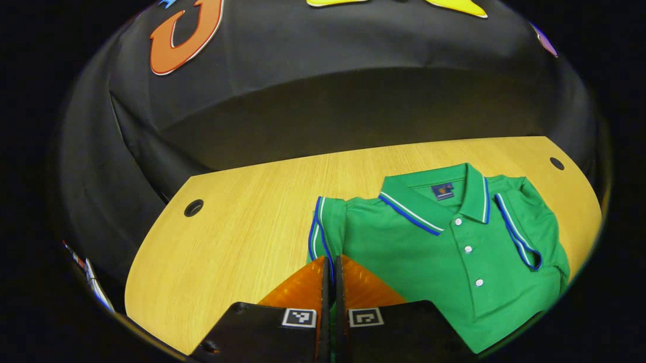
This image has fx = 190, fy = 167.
Query: camera to the wooden table at (231, 244) distance pls
Result: about 23.5 centimetres
Query: Determine whether the green polo shirt at (461, 261) is positioned at a distance of less than 10 centimetres from the camera. (yes/no)
Result: no
Query: If I'm looking through this camera, how far away is the surface at (259, 245)?
Result: about 22.4 centimetres
Query: what depth is the surface at (427, 193) at
Result: about 22.4 centimetres
Query: Tell me how far it is between the green polo shirt at (461, 261) and the wooden table at (231, 244).
Result: about 28.8 centimetres
Query: Does the surface at (280, 296) lie beyond 13 centimetres of the camera? (yes/no)
Result: no
Query: Quick check: how far is the surface at (269, 288) from the surface at (427, 193)?
Result: about 23.8 centimetres
